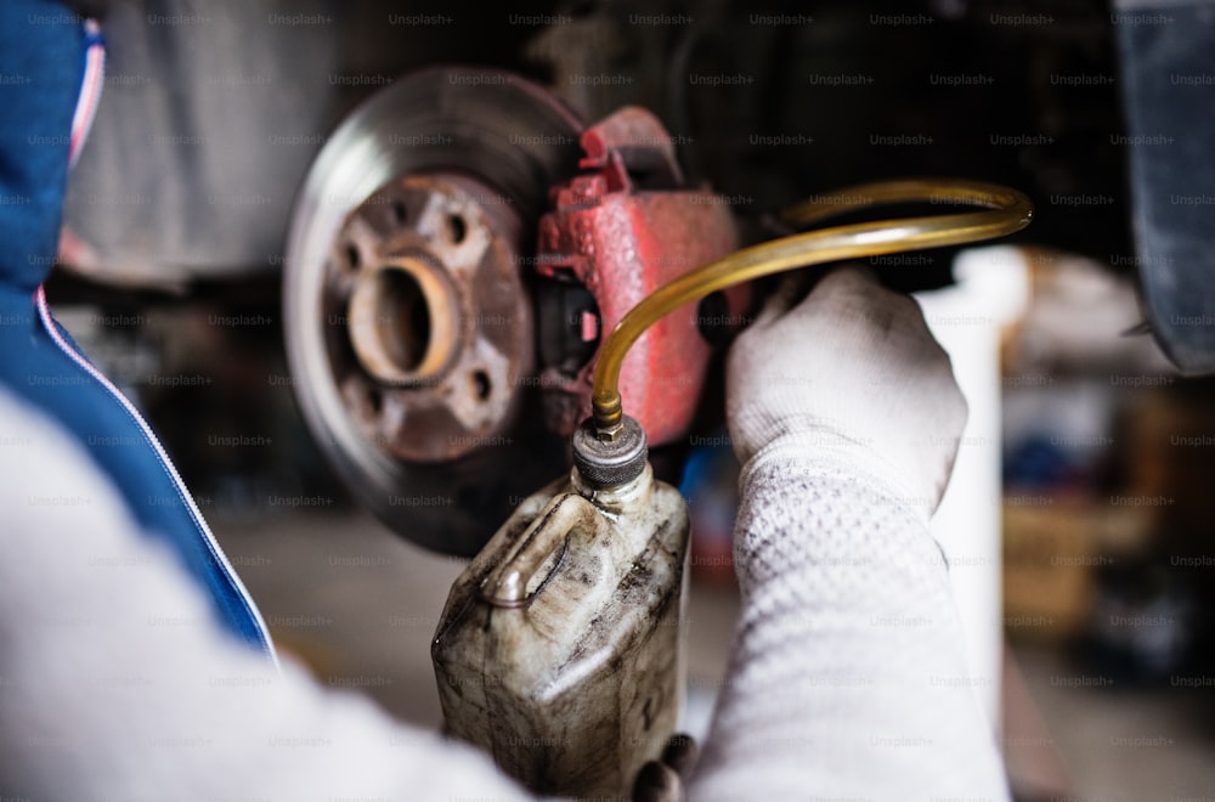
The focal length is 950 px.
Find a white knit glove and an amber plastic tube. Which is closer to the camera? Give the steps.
White knit glove: at (848, 387), depth ≈ 45.5 cm
Amber plastic tube: at (820, 252), depth ≈ 38.8 cm
Compare the depths: 38.8 < 45.5
Closer to the camera: amber plastic tube
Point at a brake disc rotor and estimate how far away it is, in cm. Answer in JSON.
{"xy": [429, 300], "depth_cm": 49.4}
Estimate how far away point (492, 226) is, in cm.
50.2
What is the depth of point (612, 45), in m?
0.622
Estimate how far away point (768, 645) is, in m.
0.368
